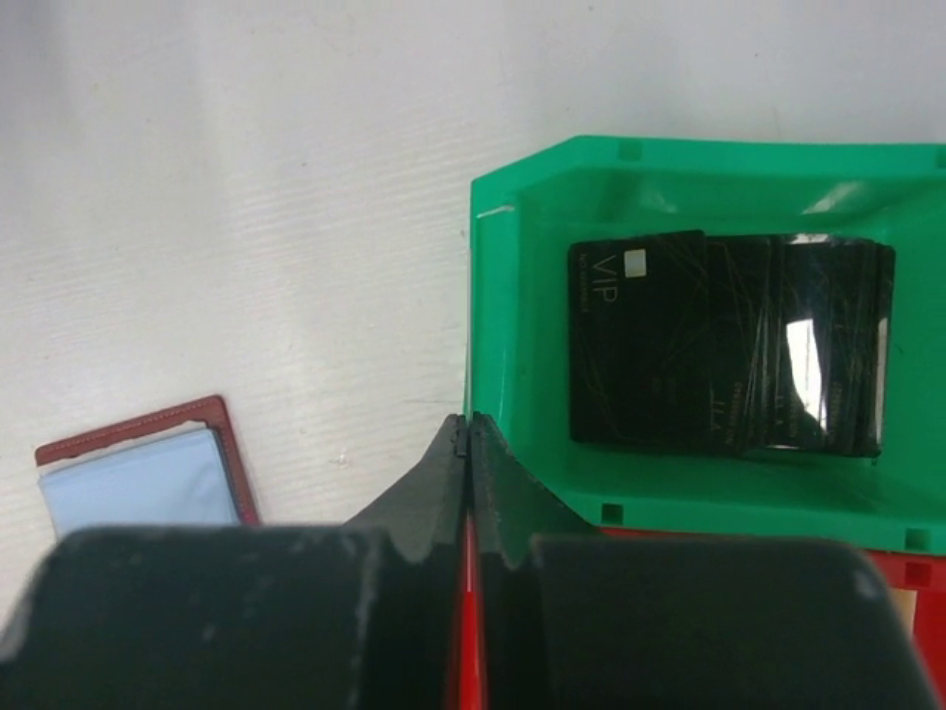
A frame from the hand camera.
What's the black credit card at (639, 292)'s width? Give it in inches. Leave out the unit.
2.3
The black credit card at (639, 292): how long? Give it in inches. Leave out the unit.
3.4
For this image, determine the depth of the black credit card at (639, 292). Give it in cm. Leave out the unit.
24.1
